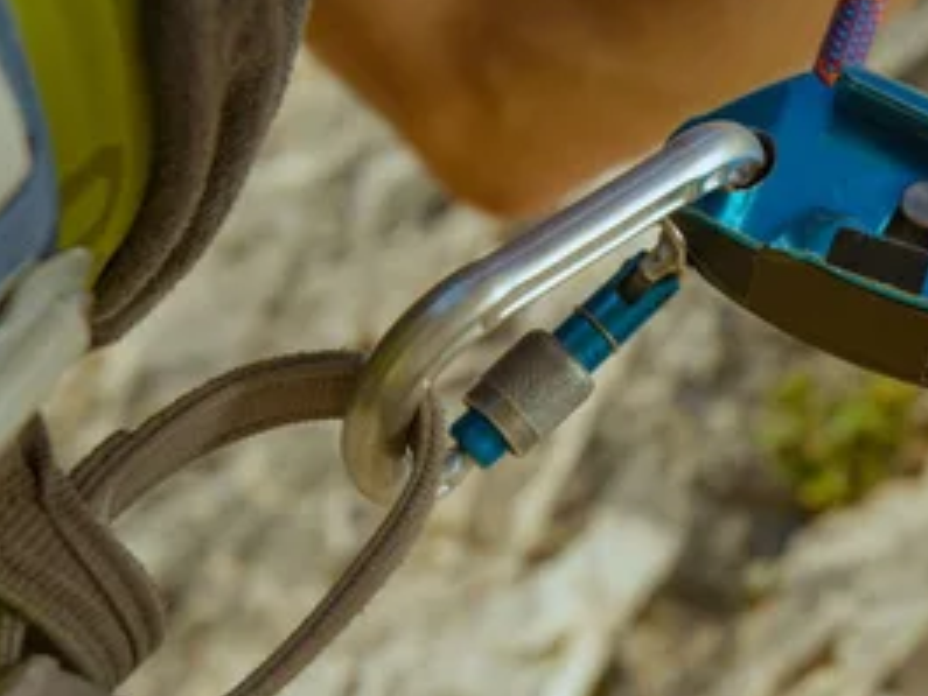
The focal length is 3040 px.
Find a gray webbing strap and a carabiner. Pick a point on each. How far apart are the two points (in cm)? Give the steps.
Gray webbing strap: pixel (110, 585), depth ≈ 61.1 cm
Carabiner: pixel (527, 285), depth ≈ 62.5 cm
Offset in the image plane ≈ 10.2 cm
Depth offset = 62.5 - 61.1 = 1.4 cm
Straight-line distance = √(offset in the image plane² + depth offset²) = √(10.2² + 1.4²) = 10.3 cm
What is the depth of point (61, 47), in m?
0.575
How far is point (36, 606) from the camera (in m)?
0.601
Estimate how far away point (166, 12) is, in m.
0.576
